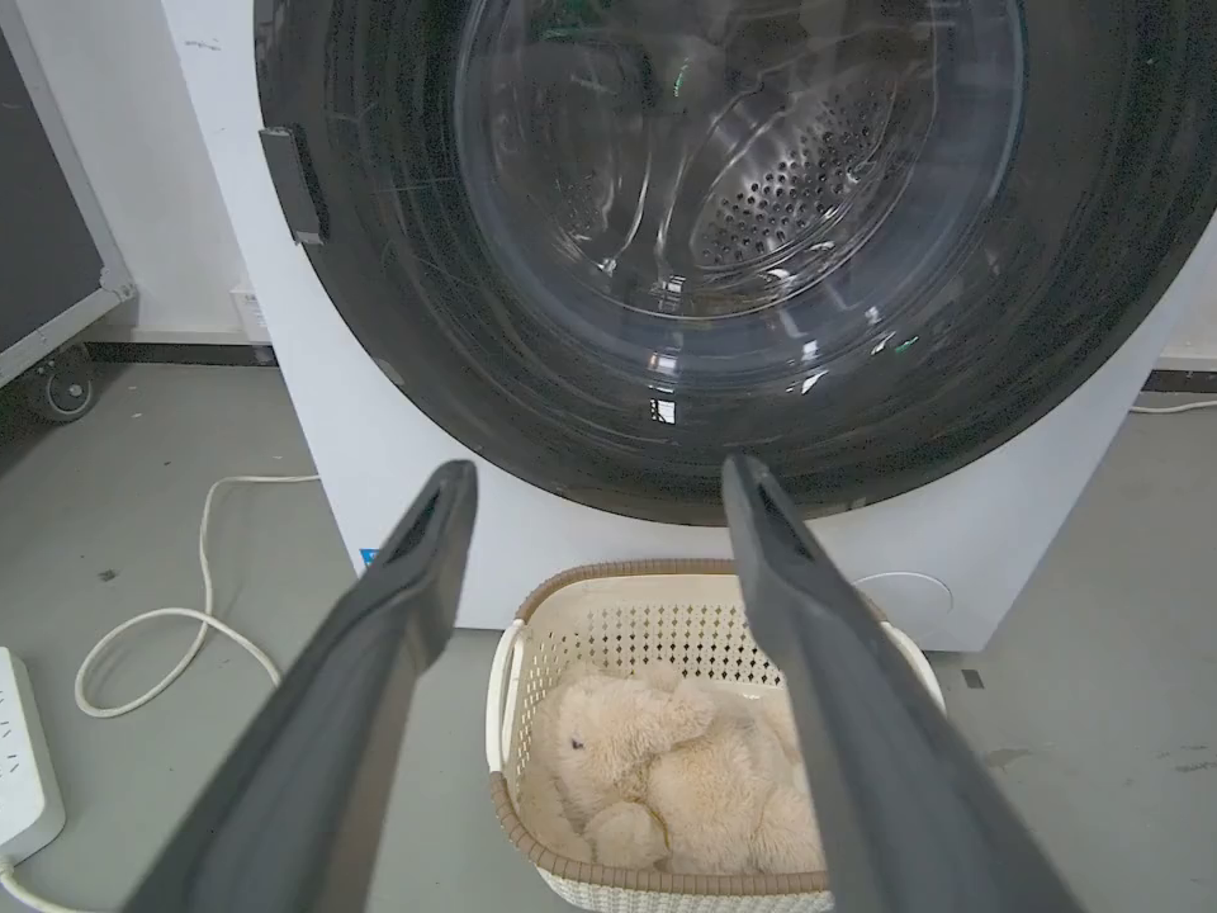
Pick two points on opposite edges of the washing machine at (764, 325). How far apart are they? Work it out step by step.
True span ≈ 58.9 cm
Edge pixels: (268, 325), (1169, 325)
Span in pixels = 1169 − 268 = 901 px
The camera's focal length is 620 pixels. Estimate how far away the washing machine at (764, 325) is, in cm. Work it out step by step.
Distance = focal length × true span / span in pixels = 620 × 58.9 / 901 = 40.5 cm
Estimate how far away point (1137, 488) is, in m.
0.826
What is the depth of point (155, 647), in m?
0.649
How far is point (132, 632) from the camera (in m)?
0.666
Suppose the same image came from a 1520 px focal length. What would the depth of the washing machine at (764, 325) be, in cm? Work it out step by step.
Distance = focal length × true span / span in pixels = 1520 × 58.9 / 901 = 99.4 cm
